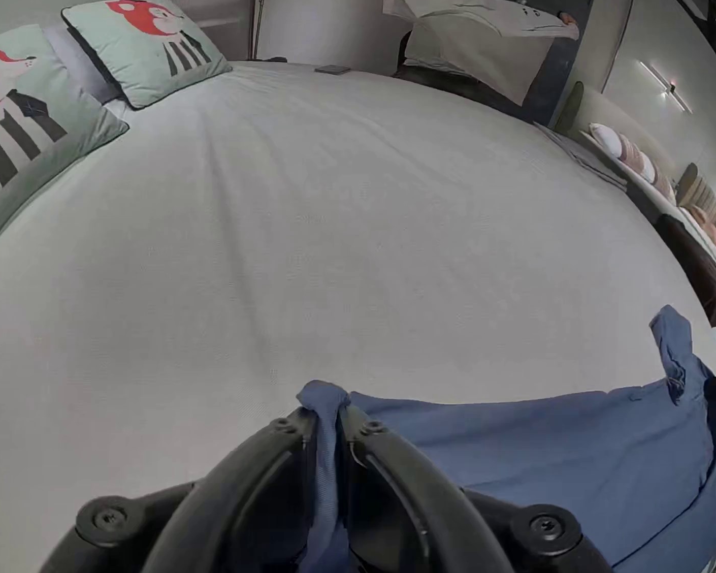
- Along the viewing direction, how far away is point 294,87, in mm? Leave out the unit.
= 568
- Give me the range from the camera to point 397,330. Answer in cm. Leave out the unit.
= 19.5
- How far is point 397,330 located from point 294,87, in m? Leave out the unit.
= 0.649
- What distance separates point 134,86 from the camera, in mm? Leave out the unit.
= 397
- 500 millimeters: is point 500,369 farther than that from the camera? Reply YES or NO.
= NO
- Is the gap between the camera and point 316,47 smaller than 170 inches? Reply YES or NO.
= YES
